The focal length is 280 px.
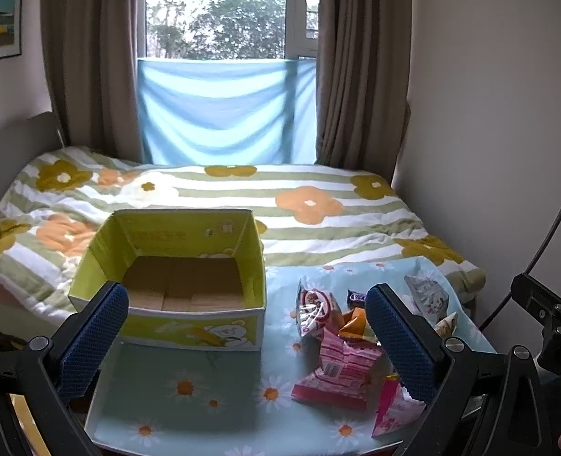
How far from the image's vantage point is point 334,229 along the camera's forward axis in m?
1.066

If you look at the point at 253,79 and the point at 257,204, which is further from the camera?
the point at 253,79

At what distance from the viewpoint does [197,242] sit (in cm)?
57.3

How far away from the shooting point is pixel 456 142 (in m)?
0.995

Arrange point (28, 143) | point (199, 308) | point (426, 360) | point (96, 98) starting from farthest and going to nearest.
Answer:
point (96, 98), point (28, 143), point (199, 308), point (426, 360)

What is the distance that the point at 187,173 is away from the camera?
132.5 centimetres

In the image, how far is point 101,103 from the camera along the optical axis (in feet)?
4.444

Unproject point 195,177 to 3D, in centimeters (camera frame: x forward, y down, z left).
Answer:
(129.6, -24.4, 40.8)

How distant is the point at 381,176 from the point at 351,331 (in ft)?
4.601

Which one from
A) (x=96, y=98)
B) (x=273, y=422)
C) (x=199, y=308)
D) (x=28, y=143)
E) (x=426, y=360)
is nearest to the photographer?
(x=426, y=360)

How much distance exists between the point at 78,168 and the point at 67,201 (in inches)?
12.07

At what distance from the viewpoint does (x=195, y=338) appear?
38.4cm

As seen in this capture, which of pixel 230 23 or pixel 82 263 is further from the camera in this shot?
pixel 230 23

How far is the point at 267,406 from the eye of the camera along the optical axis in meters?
0.346

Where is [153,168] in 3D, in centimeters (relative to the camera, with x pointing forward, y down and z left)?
(137.4, -32.1, 68.5)

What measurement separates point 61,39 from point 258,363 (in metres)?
1.978

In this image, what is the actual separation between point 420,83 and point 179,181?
133.2 cm

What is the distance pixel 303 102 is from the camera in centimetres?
153.8

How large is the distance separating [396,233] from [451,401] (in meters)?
1.090

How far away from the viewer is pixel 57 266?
2.217 feet

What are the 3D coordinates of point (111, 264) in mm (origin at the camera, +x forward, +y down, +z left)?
(487, 79, 336)

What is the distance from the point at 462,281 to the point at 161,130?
1.693 m

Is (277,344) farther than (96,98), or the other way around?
(96,98)
